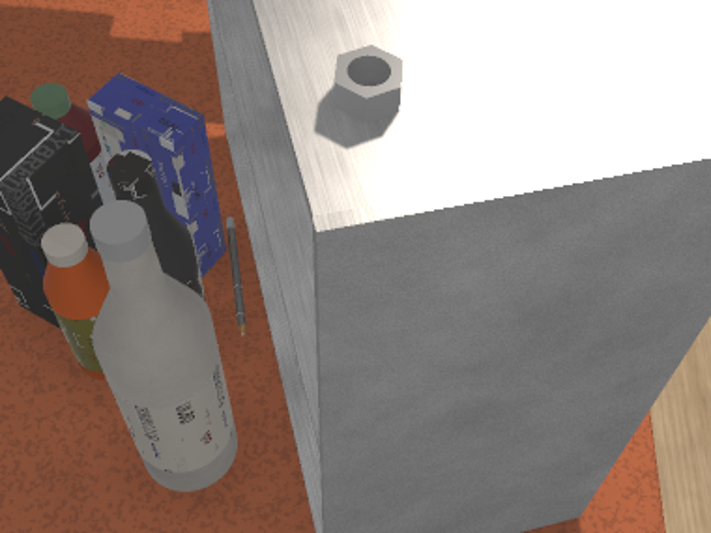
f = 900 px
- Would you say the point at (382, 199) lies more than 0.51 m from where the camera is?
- nope
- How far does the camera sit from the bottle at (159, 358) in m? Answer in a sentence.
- Measured from the camera, the bottle at (159, 358) is 0.55 m away.
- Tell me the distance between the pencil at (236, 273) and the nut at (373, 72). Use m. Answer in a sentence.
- Between the pencil at (236, 273) and the nut at (373, 72), the distance is 0.49 m.
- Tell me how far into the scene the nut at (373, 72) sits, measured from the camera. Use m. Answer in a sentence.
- By my estimate, the nut at (373, 72) is 0.35 m from the camera.
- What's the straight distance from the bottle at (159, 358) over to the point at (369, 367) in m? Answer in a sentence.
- The bottle at (159, 358) and the point at (369, 367) sit about 0.19 m from each other.
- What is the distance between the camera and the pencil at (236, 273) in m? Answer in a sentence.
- By my estimate, the pencil at (236, 273) is 0.82 m from the camera.
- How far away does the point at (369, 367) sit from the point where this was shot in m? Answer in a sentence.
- Seen from the camera, the point at (369, 367) lies at a depth of 0.41 m.
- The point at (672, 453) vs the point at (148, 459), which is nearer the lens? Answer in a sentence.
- Weighing the point at (672, 453) against the point at (148, 459) for camera distance, the nearer is the point at (148, 459).
